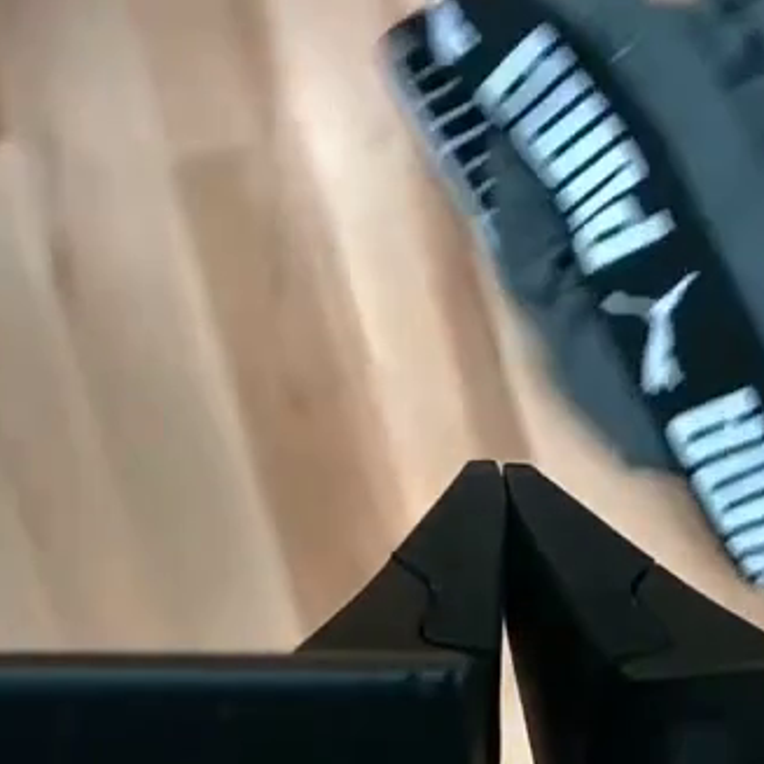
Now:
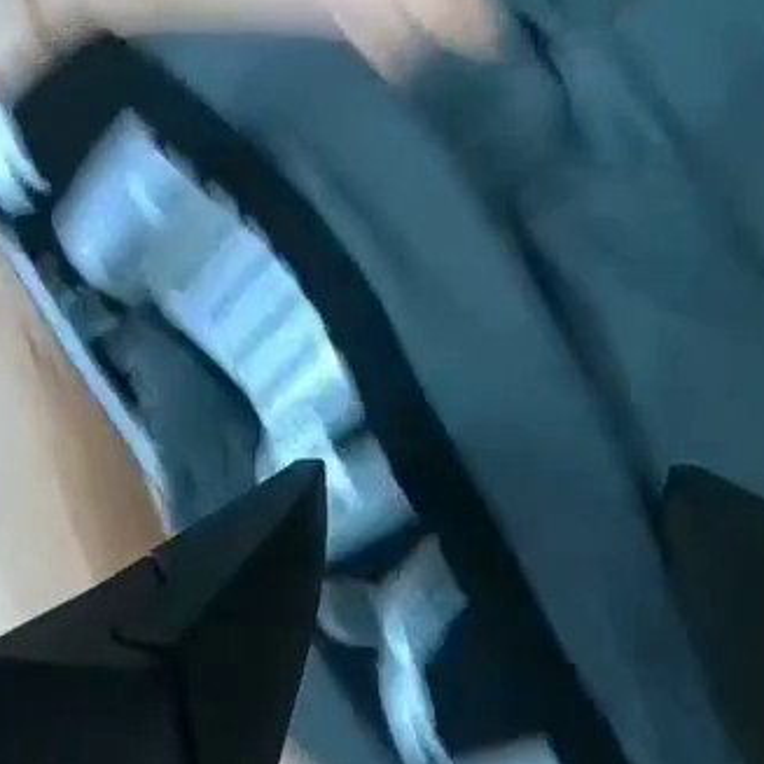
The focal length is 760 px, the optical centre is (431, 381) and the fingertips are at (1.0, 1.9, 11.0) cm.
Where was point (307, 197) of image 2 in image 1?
[630, 70]
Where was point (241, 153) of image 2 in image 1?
[590, 46]
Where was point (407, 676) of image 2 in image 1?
[660, 328]
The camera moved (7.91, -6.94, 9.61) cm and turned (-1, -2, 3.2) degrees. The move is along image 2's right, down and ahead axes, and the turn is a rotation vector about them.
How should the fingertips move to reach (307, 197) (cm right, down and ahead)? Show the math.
Same point in image 1: (630, 70)
Lens distortion: small
Without the rotation = (630, 70) rotated by (1, 2, -3.2) degrees = (642, 40)
Disparity in x = 642 - 307 = 335 px
Pixels from centre = 642 - 431 = 211 px
Depth = (focal length * move right - pixels from centre * move ahead) / disparity = (760 * 7.91 - 211 * 9.61) / 335 = (6011.6 - 2027.71) / 335 = 3983.89 / 335 = 11.9 cm
Right of the camera = (x - centre x) * depth / focal length = (307 - 431) * 11.9 / 760 = -1.9 cm
Down from the camera = (y - centre y) * depth / focal length = (197 - 381) * 11.9 / 760 = -2.9 cm
Offset = (right, down, depth) - fingertips = (-1.9, -2.9, 11.9) - (1.0, 1.9, 11.0) = (-2.9, -4.8, 0.9) cm
Between the fingers? no
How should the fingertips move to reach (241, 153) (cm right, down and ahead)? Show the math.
Same point in image 1: (590, 46)
Lens distortion: small
Without the rotation = (590, 46) rotated by (1, 2, -3.2) degrees = (600, 18)
Disparity in x = 600 - 241 = 359 px
Pixels from centre = 600 - 431 = 169 px
Depth = (focal length * move right - pixels from centre * move ahead) / disparity = (760 * 7.91 - 169 * 9.61) / 359 = (6011.6 - 1624.09) / 359 = 4387.51 / 359 = 12.2 cm
Right of the camera = (x - centre x) * depth / focal length = (241 - 431) * 12.2 / 760 = -3.0 cm
Down from the camera = (y - centre y) * depth / focal length = (153 - 381) * 12.2 / 760 = -3.7 cm
Offset = (right, down, depth) - fingertips = (-3.0, -3.7, 12.2) - (1.0, 1.9, 11.0) = (-4.0, -5.6, 1.2) cm
Between the fingers? no
